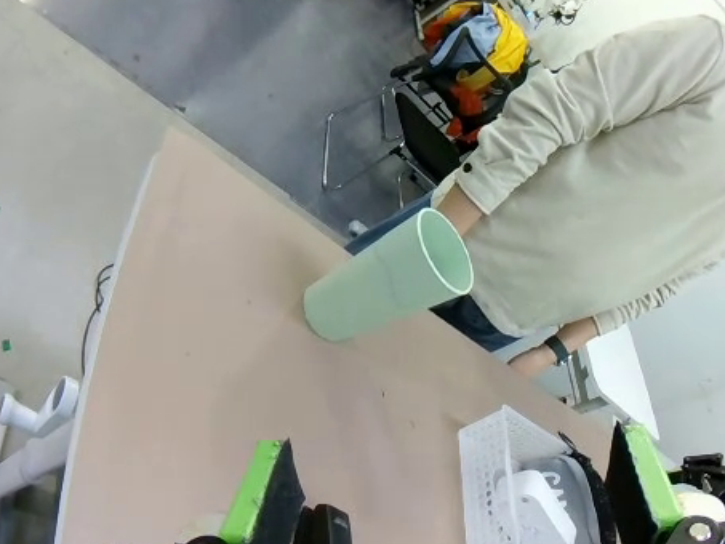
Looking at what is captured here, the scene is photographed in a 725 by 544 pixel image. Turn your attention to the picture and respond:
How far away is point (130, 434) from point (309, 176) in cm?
204.9

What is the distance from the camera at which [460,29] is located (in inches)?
96.11

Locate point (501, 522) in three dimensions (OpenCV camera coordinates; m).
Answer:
(0.154, 0.286, 0.604)

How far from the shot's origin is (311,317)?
0.585 meters

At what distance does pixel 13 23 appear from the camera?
144.9 centimetres

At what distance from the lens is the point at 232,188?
584 mm

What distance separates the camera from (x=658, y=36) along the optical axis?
64.9 centimetres

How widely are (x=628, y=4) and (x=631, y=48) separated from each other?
4.647 m

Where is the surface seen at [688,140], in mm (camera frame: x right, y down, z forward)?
(441, -181, 687)

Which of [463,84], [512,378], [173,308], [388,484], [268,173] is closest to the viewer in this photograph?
[173,308]

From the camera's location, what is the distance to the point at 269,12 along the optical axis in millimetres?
2682

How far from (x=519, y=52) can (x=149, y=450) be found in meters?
2.878

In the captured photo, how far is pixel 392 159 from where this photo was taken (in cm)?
300.8

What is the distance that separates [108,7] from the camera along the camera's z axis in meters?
1.809

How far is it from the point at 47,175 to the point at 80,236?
0.644 ft

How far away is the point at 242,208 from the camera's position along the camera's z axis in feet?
1.909

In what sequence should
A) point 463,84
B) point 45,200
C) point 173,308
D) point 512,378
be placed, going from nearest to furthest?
point 173,308
point 512,378
point 45,200
point 463,84

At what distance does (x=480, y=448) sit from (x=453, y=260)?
259 mm

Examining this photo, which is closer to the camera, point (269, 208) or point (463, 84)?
point (269, 208)

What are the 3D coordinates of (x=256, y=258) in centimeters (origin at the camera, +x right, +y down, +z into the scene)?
(-10.5, -1.3, 57.0)

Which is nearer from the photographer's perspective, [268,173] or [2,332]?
[2,332]

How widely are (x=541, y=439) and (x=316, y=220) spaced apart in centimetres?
162.3

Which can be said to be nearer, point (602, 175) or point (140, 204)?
point (140, 204)
